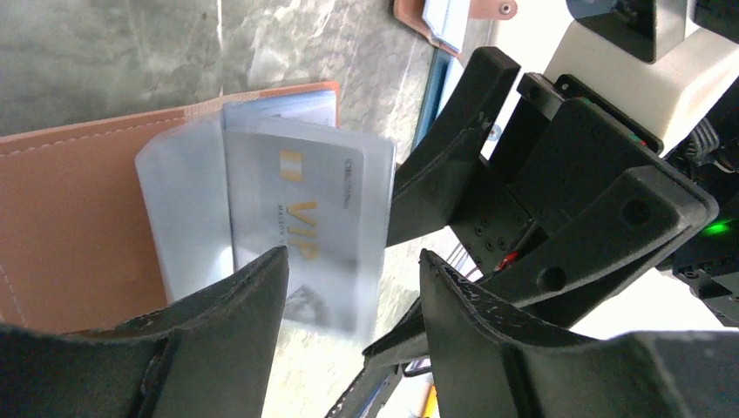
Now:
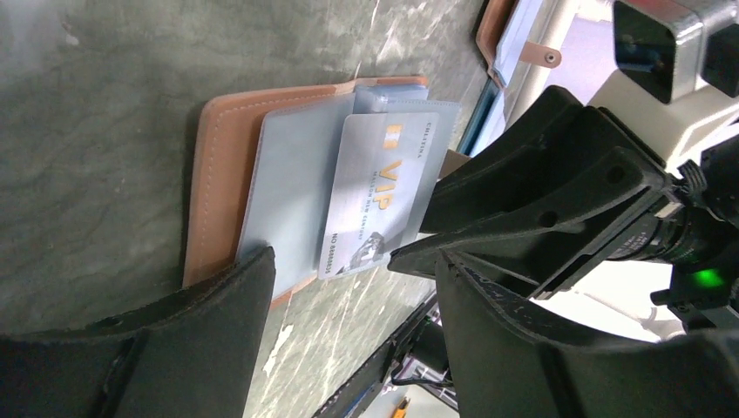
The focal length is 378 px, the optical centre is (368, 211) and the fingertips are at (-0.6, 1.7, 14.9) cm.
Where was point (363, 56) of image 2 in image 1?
[224, 80]
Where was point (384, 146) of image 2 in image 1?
[283, 175]
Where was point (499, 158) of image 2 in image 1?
[439, 151]
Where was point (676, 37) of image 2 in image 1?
out of view
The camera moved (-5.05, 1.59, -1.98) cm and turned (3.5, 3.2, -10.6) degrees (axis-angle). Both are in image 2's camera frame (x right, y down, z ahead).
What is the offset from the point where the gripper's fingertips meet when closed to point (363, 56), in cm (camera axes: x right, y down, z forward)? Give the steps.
Same point in image 1: (224, 80)
Lens distortion: small
Corrected for the turn = (224, 80) rotated by (-3.5, -3.2, 10.6) degrees = (227, 77)
Parallax in x = 227 - 363 = -136 px
Pixels from centre = 227 - 368 = -141 px
Depth = (focal length · move right - pixels from centre · move ahead) / parallax = (378 · (-5.05) - (-141) · (-1.98)) / (-136) = (-1908.9 - 279.18) / (-136) = -2188.08 / (-136) = 16.1 cm
Right of the camera = (x - centre x) · depth / focal length = (363 - 368) · 16.1 / 378 = -0.2 cm
Down from the camera = (y - centre y) · depth / focal length = (56 - 211) · 16.1 / 378 = -6.6 cm
From the fingertips = (right, down, depth) - fingertips = (-0.2, -6.6, 16.1) - (-0.6, 1.7, 14.9) = (0.4, -8.3, 1.2) cm
Between the fingers? no
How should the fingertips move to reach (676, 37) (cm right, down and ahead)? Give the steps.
Same point in image 1: out of view, so can't triangulate
Depth by eye ≈ 14.3 cm
Right of the camera ≈ 11.8 cm
Down from the camera ≈ -6.7 cm
From the fingertips = (right, down, depth) - fingertips = (11.8, -6.7, 14.3) - (-0.6, 1.7, 14.9) = (12.4, -8.4, -0.6) cm
Between the fingers? no
